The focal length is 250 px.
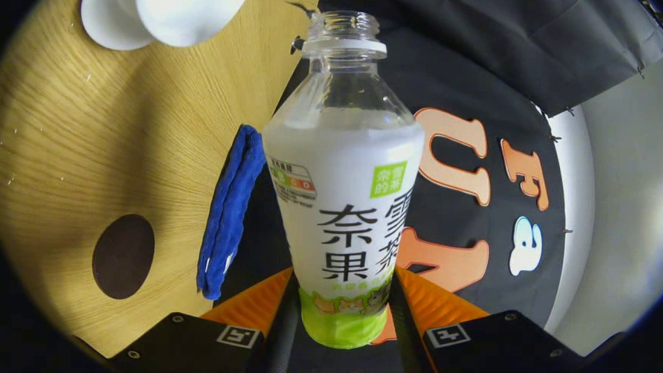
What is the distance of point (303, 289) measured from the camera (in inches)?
4.70

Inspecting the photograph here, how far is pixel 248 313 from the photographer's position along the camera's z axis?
0.294 feet

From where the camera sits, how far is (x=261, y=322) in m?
0.083

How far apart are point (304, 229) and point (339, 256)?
0.060 ft

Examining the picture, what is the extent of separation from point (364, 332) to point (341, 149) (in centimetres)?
12.7

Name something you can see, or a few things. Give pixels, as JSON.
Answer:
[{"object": "water bottle", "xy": [345, 185]}, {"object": "dark round coaster", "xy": [123, 256]}]

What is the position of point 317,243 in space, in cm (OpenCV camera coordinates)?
(-0.5, 2.4, 8.9)

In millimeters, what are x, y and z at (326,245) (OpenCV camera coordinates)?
(-2, 25, 88)

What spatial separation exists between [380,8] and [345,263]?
774mm

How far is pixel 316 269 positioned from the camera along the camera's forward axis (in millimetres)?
99

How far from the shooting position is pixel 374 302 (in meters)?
0.114

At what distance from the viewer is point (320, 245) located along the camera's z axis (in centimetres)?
8.9

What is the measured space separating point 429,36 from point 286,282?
789 mm

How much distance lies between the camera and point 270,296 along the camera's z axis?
0.106 m

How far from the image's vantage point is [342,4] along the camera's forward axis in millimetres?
530
